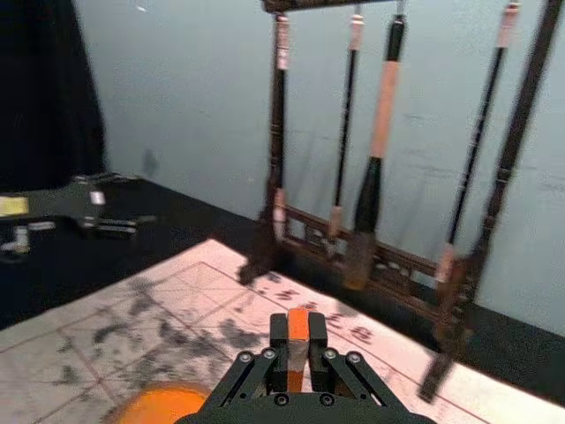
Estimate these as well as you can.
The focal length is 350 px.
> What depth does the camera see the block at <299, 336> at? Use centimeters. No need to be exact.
14 cm or so.
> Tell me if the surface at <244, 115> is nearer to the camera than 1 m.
Yes.
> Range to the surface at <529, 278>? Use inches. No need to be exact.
I'd estimate 15 in.
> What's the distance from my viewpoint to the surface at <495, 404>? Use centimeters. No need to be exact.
The depth is 31 cm.
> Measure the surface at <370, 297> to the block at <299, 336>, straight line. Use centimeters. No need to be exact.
Just about 32 cm.
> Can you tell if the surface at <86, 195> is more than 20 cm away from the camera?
Yes.
